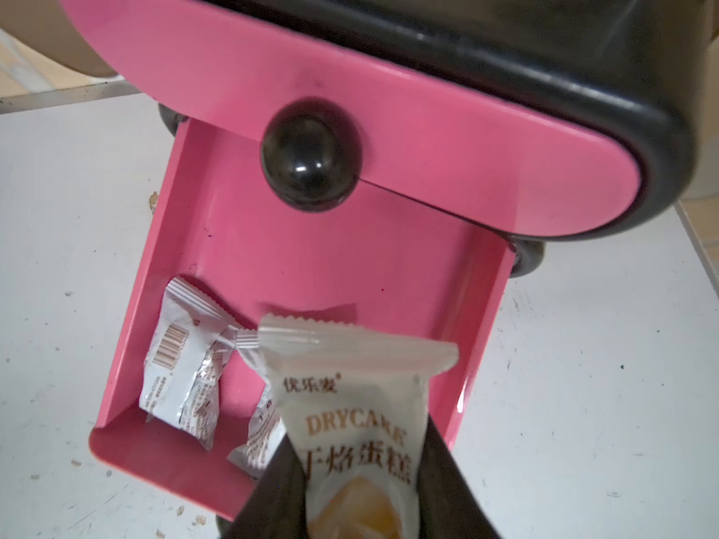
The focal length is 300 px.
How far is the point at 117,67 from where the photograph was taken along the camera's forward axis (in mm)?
103

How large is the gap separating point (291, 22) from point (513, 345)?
0.242m

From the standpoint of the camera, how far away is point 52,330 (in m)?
0.222

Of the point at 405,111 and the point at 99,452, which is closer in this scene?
the point at 405,111

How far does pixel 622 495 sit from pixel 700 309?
0.156m

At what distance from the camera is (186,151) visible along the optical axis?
0.147 meters

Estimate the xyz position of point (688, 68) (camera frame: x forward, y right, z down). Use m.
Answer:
(0.071, 0.076, -0.043)

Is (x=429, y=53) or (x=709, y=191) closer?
(x=429, y=53)

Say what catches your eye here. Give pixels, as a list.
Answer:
- white cookie packet (355, 387)

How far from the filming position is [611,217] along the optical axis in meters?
0.094

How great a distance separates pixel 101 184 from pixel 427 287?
285 millimetres

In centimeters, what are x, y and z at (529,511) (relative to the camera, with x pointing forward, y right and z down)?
(21.2, 11.6, 15.4)

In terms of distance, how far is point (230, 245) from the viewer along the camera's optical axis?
0.564ft

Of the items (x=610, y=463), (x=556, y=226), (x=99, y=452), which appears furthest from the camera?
(x=610, y=463)

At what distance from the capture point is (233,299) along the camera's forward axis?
0.174 meters

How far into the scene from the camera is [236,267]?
17.3 cm

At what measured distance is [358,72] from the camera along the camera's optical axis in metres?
0.076

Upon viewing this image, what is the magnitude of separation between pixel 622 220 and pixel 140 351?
21.8cm
